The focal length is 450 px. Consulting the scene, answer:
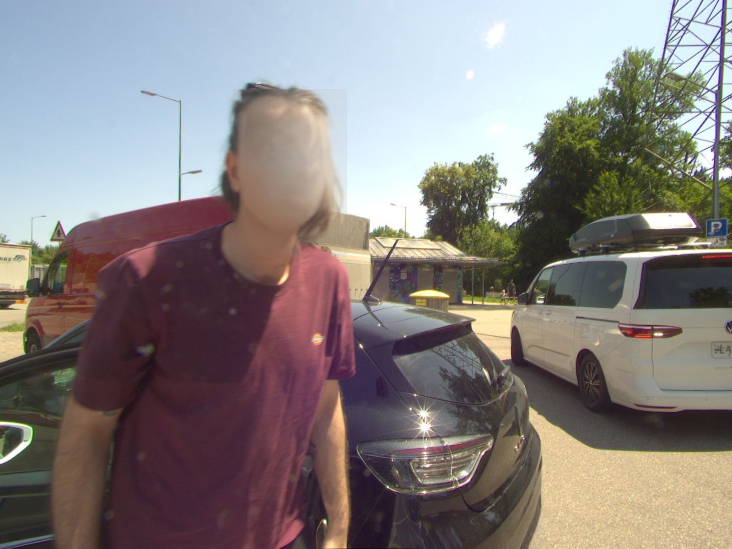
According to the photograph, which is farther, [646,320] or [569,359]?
[569,359]

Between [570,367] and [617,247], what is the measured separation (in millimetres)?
1648

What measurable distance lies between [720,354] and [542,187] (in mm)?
48530

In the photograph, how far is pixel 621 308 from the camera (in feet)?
15.7

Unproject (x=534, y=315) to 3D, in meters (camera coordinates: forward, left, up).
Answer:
(7.42, -2.81, -0.66)

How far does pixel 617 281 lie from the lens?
4801 millimetres

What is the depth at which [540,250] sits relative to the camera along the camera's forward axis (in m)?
51.2

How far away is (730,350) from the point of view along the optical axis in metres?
4.39

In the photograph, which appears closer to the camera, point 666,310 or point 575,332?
point 666,310

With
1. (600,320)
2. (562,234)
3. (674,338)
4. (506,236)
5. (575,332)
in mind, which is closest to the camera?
(674,338)

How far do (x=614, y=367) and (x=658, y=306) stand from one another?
31.5 inches

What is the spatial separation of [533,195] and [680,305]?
48862 millimetres

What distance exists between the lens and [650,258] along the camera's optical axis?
457cm

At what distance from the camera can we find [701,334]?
4.36 metres

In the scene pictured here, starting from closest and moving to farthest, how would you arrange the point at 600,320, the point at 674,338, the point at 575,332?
1. the point at 674,338
2. the point at 600,320
3. the point at 575,332

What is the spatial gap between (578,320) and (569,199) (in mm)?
51163

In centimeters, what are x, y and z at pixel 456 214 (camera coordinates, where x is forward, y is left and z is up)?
(6514, -1317, 836)

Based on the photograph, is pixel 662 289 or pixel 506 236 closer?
pixel 662 289

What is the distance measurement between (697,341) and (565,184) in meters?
49.9

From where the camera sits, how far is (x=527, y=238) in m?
50.9

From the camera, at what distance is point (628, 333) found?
15.7ft

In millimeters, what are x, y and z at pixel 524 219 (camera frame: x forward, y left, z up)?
(54905, -19432, 6502)

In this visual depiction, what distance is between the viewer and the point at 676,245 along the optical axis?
534 cm
